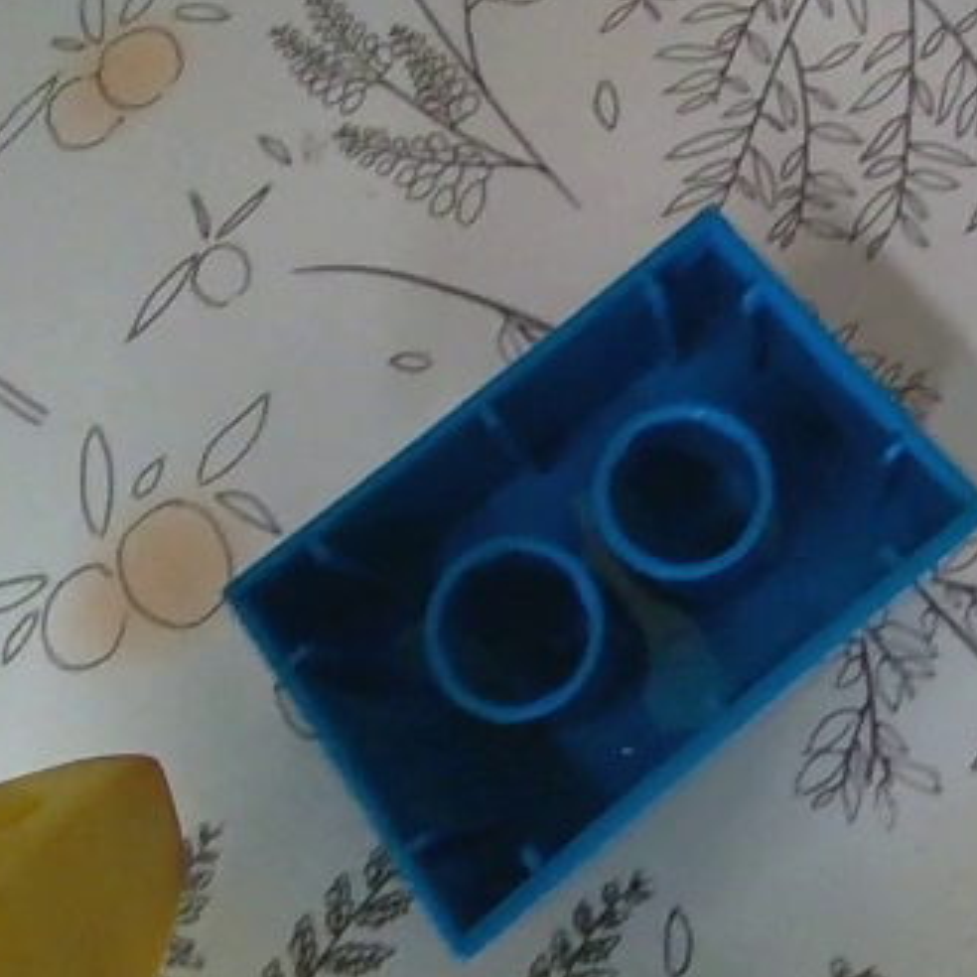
You point straight at the blue lego at (609, 606) after moving zero centimetres left and two centimetres up.
The blue lego at (609, 606) appears at a camera distance of nine centimetres.
